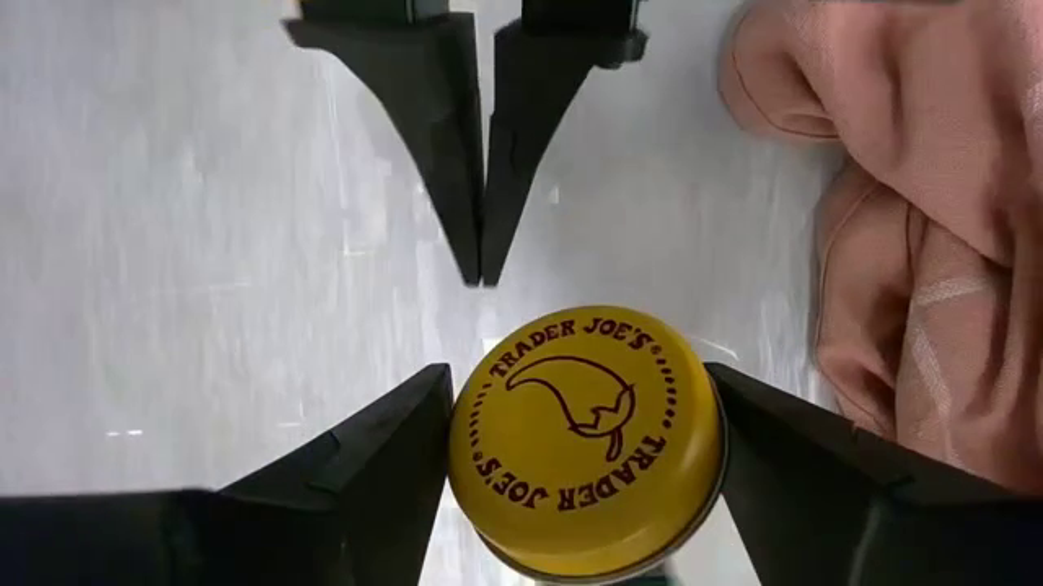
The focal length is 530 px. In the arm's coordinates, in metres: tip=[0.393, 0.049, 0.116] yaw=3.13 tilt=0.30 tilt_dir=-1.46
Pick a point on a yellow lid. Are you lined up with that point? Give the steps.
Yellow lid: pixel (587, 430)
Going straight down, the gripper lands at: (584, 384)
Offset right in the picture ≈ -0.001 m
Offset up in the picture ≈ -0.002 m
Picture right, in the arm's axes = (cos(yaw), sin(yaw)) = (cos(3.13), sin(3.13)) = (-1.000, 0.012)
Picture up, in the arm's axes = (-sin(yaw), cos(yaw)) = (-0.012, -1.000)
Move = offset right · picture right + offset up · picture up = -0.001 · (-1.000, 0.012) + (-0.002) · (-0.012, -1.000) = (0.001, 0.002) m
New position = tip + move = (0.393, 0.049) + (0.001, 0.002) = (0.394, 0.051) m
Distance to move = √(0.001² + 0.002²) = 0.002 m
Lined up (within 0.02 m)? 0.002 < 0.02, so yes
